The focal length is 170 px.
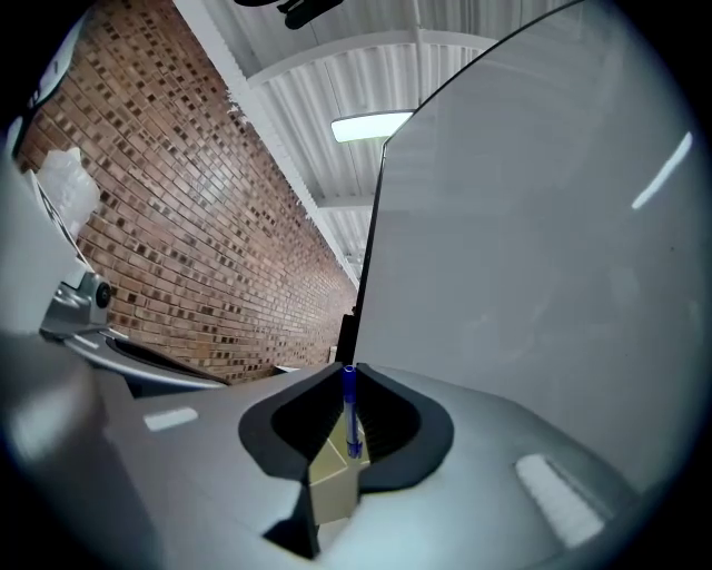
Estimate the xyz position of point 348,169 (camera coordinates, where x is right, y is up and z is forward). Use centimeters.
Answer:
(-8.2, 142.3, 189.3)

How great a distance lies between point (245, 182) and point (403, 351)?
1.57 m

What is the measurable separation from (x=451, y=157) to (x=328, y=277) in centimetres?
270.9

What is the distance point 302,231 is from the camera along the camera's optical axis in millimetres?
1961

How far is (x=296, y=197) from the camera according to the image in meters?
1.76

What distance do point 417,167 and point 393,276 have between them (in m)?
0.23

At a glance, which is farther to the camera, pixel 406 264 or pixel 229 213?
pixel 229 213

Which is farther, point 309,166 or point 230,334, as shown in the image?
point 309,166

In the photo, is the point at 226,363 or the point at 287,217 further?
the point at 287,217

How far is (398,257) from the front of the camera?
0.835 feet

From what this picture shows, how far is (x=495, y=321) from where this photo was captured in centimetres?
11.5

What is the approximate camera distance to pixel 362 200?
2234 millimetres

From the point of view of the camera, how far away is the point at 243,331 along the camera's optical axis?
1237 mm

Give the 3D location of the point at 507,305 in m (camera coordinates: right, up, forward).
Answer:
(0.125, -0.019, 0.109)

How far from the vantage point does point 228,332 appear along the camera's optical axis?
43.14 inches

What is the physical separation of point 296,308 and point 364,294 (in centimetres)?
187.5

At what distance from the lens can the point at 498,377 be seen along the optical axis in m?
0.10

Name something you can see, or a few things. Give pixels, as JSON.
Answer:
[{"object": "marker", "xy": [350, 410]}]
